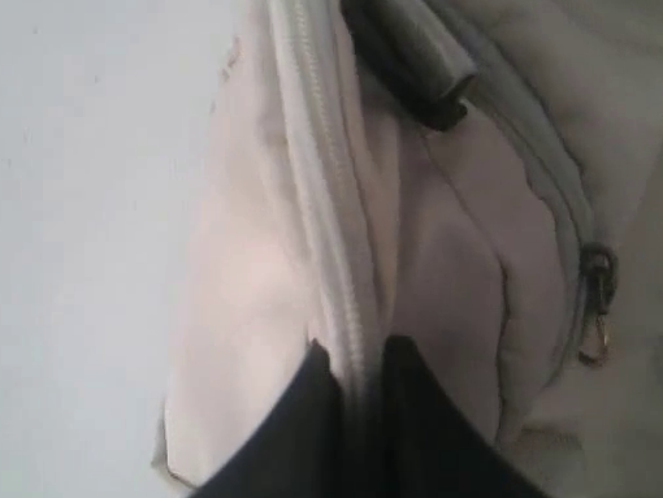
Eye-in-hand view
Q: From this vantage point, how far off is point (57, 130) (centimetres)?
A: roughly 36cm
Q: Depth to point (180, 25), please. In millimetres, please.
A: roughly 367mm
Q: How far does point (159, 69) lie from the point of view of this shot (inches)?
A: roughly 14in
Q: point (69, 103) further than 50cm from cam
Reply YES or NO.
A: NO
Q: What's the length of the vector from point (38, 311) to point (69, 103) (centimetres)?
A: roughly 12cm
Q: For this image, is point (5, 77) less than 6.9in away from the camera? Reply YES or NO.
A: NO
